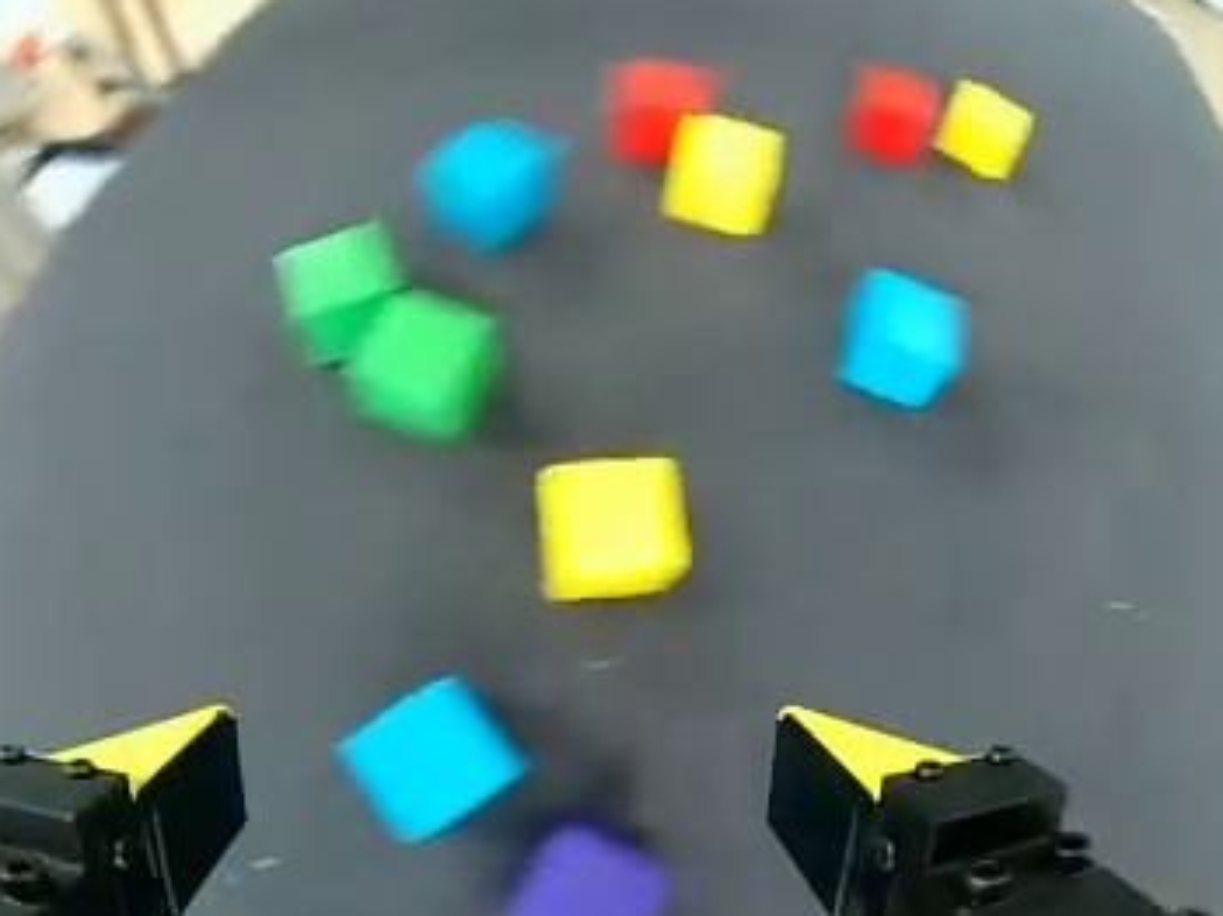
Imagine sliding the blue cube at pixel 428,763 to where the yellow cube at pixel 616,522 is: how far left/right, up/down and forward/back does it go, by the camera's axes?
right: 4.6 centimeters, up: 5.5 centimeters, forward: 2.6 centimeters
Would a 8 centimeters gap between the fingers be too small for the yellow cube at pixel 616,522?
no
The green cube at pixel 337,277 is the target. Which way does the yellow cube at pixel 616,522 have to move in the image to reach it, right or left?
left
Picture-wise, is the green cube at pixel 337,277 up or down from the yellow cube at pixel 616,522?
up
